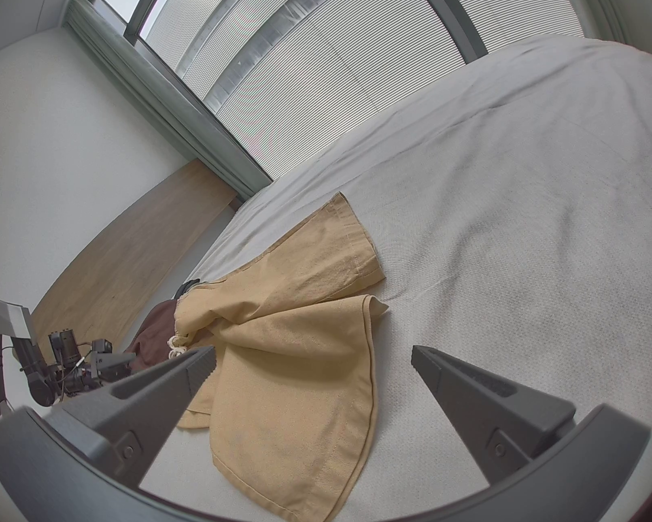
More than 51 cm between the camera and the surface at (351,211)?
no
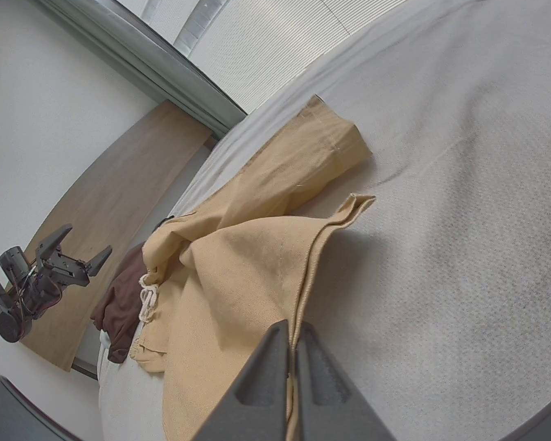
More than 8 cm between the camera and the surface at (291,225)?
yes
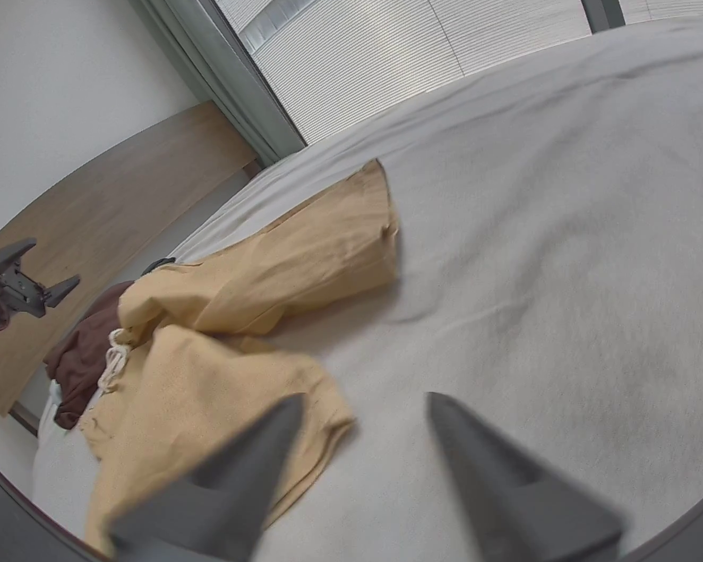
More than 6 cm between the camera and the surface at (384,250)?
yes
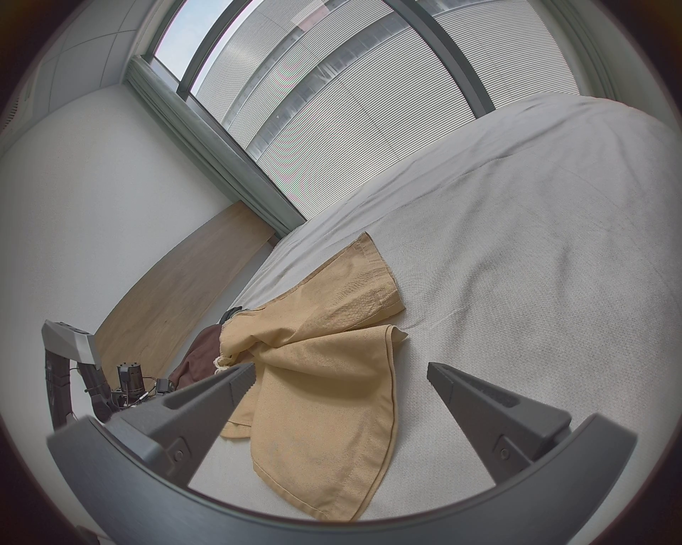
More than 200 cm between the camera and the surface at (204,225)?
no
